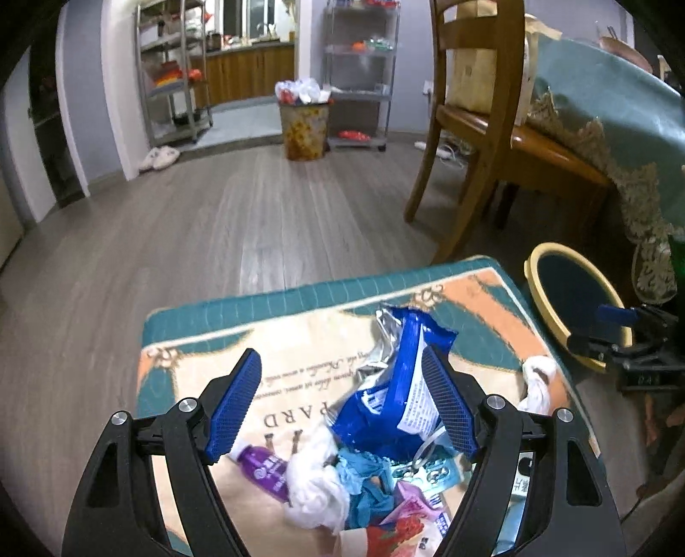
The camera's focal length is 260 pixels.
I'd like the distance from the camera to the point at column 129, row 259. That's 0.67 m.
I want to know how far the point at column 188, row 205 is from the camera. It's roughly 0.88 m from the lens.
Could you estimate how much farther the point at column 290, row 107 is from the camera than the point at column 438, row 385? It's 0.85 m deeper.
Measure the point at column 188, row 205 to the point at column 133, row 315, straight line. 0.53 m or so.
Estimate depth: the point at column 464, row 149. Roughly 0.80 m from the viewpoint.
